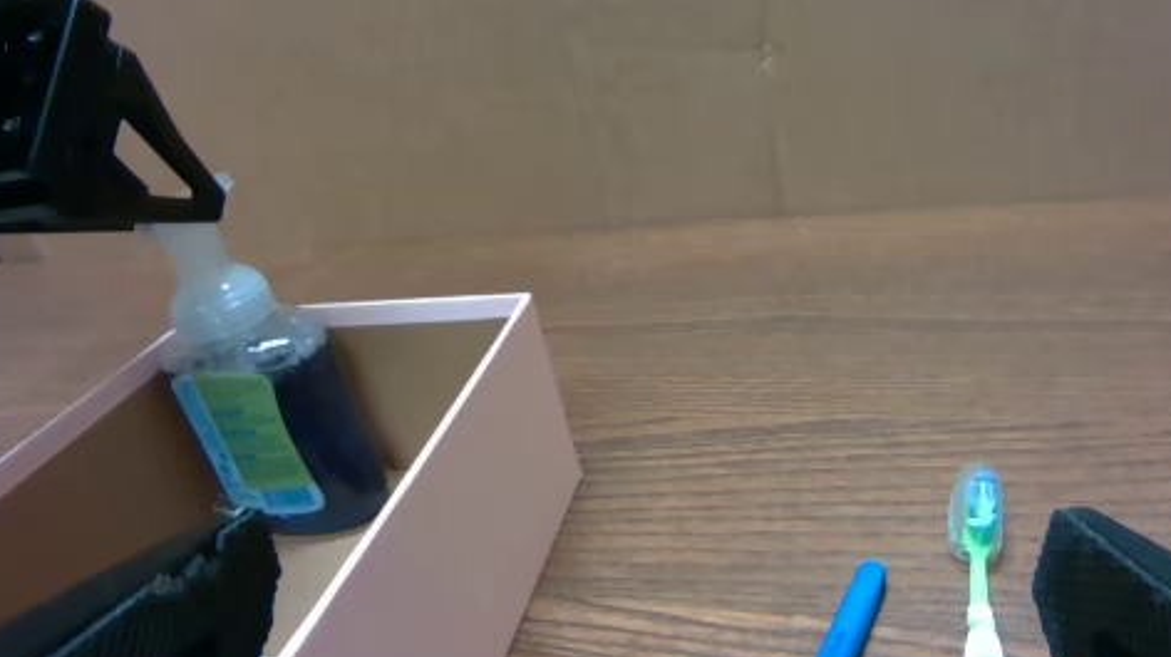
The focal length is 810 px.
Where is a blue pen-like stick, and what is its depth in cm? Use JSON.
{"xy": [864, 591], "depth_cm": 29.5}
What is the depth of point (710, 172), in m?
0.631
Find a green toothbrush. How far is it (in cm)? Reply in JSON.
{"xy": [976, 497], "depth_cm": 31.2}
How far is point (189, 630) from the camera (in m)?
0.081
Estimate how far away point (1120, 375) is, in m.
0.392
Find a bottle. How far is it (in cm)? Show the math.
Position in the image: (246, 355)
Opposite edges: (182, 406), (328, 345)
Span in the image = √((328 − 182)² + (406 − 345)²) = 158 px
Actual span ≈ 7.3 cm
Distance from the camera = focal length × actual span ÷ span in the image = 810 × 7.3 ÷ 158 = 37.4 cm
